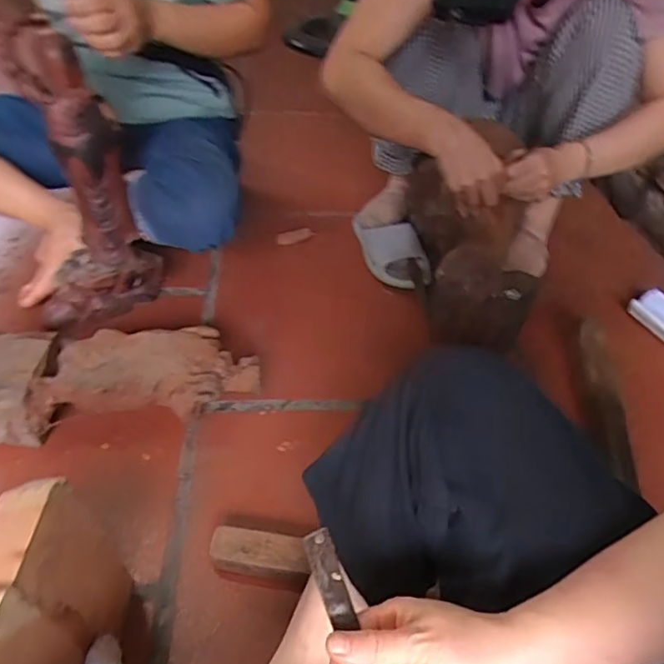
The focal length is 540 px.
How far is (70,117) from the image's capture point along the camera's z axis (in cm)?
70.2

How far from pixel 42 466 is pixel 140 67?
24.98 inches

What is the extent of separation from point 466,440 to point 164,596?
392 millimetres

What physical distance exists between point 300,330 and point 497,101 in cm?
57.3

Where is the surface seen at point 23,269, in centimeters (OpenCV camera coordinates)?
(-58.2, -11.8, 102.1)

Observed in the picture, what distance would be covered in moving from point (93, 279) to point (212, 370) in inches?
10.60

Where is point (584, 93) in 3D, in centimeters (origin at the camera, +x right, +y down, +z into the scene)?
(38.2, -36.0, 83.5)

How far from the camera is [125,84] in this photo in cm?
87.6

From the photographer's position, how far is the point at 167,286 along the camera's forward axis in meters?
0.985

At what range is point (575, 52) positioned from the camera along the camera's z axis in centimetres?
80.0

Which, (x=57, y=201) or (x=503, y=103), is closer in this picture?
(x=57, y=201)

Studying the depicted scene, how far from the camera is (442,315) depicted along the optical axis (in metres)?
0.792

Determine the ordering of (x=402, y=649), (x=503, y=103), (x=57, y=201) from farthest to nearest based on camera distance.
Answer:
1. (x=503, y=103)
2. (x=57, y=201)
3. (x=402, y=649)

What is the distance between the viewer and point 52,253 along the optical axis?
0.906 m

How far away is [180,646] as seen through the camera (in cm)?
57.0

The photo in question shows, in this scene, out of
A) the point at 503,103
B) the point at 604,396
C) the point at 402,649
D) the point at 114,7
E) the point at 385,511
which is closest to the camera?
the point at 402,649

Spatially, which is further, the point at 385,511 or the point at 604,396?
the point at 604,396

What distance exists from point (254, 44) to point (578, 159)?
0.571 m

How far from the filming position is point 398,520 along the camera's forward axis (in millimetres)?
449

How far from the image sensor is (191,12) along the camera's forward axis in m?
0.840

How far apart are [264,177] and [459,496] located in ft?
3.919

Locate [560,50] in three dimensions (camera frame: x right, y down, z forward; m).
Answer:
(0.340, -0.417, 0.819)

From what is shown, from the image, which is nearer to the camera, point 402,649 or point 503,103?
point 402,649
